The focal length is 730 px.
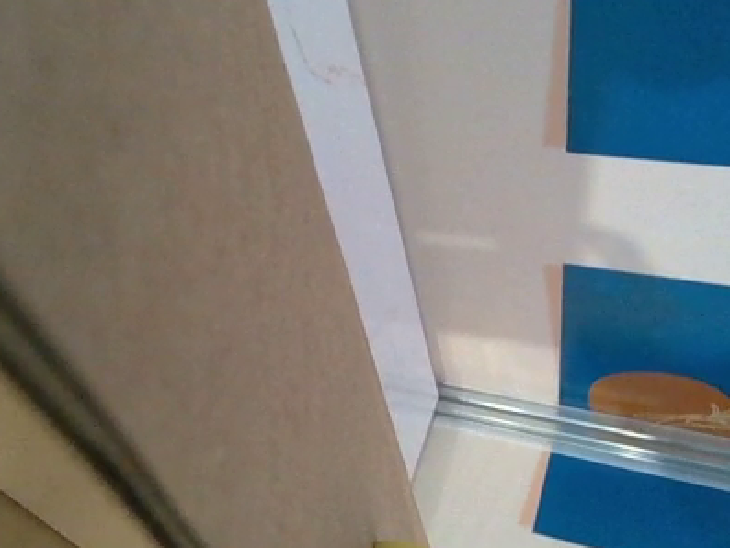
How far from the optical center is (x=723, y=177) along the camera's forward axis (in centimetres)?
50.1

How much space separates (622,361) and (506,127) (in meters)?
0.302

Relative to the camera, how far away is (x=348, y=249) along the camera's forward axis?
0.503 metres

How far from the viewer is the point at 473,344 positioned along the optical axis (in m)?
0.763

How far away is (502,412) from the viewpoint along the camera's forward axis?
836 mm

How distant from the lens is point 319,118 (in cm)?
43.3

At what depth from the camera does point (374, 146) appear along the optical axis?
0.520 metres

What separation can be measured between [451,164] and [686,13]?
200mm

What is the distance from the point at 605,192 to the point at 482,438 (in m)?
0.396

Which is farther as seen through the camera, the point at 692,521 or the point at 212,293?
the point at 692,521

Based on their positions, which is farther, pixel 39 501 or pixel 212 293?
pixel 39 501

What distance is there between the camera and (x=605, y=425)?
2.613ft

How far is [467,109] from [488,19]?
0.074m

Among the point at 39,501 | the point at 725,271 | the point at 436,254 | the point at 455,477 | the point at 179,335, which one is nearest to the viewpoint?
the point at 179,335

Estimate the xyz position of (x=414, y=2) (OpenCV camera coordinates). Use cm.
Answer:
(3.2, -17.4, 47.2)

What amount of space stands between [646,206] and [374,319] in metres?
0.222

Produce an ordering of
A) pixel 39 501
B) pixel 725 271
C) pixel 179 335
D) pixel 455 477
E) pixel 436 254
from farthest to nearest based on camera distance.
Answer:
pixel 455 477 → pixel 436 254 → pixel 725 271 → pixel 39 501 → pixel 179 335

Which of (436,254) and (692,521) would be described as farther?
(692,521)

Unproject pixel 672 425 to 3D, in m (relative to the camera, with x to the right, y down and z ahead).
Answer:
(0.329, 0.163, 0.768)

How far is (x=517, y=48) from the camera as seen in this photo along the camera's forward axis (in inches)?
18.66

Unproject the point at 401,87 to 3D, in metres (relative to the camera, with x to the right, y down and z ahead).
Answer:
(0.026, -0.134, 0.527)

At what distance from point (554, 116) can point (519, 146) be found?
3.8 centimetres

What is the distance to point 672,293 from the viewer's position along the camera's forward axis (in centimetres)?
60.8
